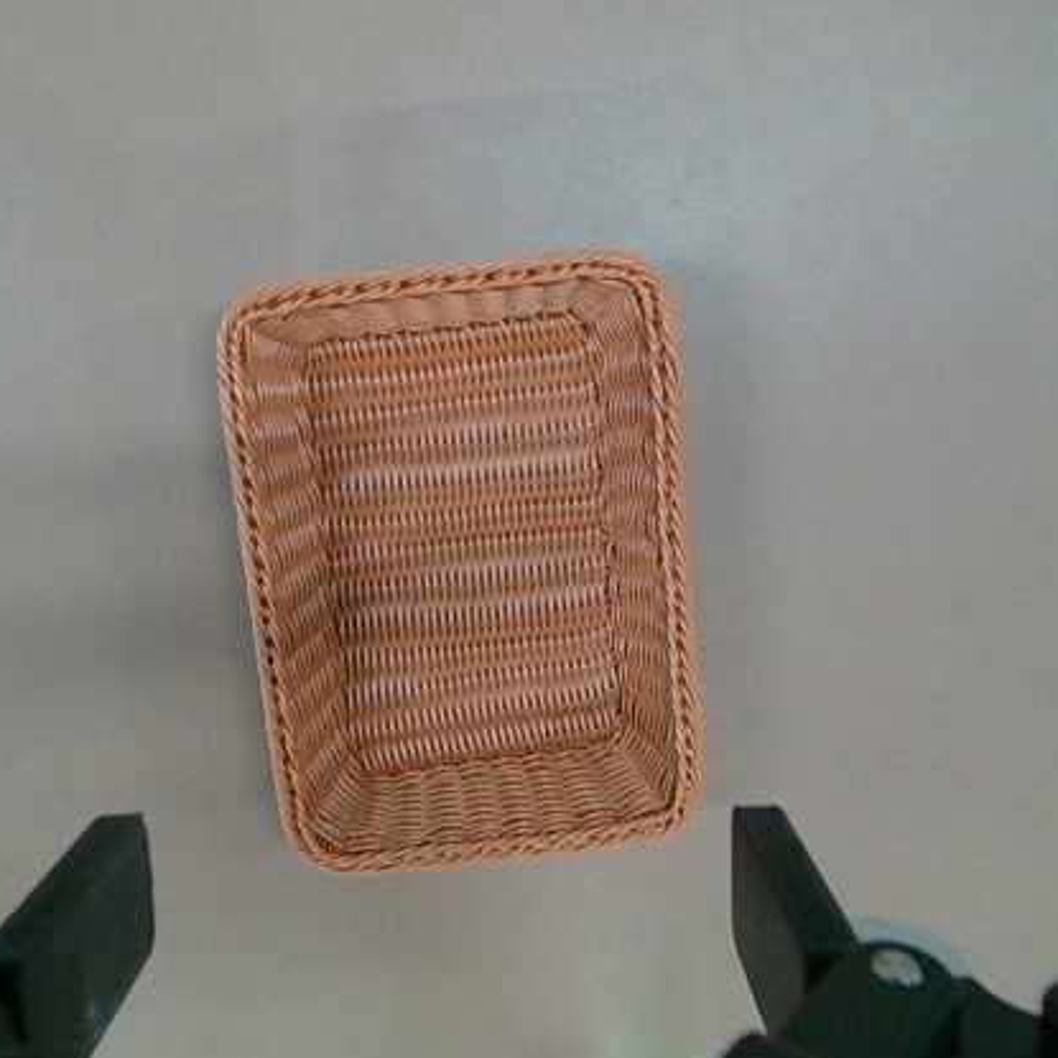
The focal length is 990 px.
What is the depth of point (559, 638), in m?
0.618
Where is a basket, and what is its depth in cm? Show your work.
Position in the image: (455, 437)
Edges: (437, 269), (502, 854)
Size in the image = √((502 - 437)² + (854 - 269)²) = 589 px
Real size ≈ 33.7 cm
Distance from the camera = focal length × real size / size in the image = 990 × 33.7 / 589 = 56.6 cm
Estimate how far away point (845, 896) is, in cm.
65.5
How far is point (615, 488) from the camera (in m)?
0.582
